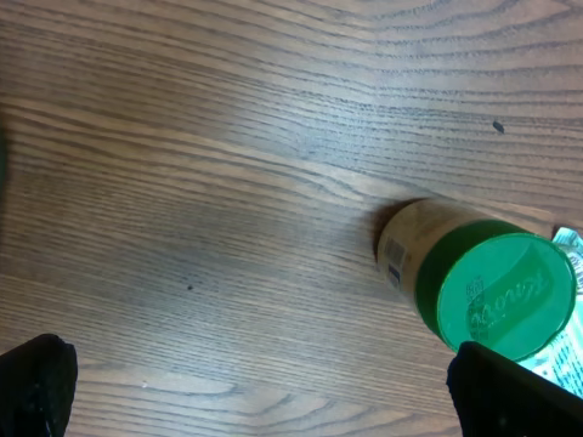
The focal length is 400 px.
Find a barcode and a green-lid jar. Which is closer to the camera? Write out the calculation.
Barcode: pixel (394, 249), depth ≈ 22.7 cm
Green-lid jar: pixel (482, 273), depth ≈ 17.5 cm
Comparison: 17.5 < 22.7
Closer: green-lid jar
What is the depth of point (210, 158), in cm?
24.0
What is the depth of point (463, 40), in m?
0.231
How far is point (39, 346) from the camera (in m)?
0.086
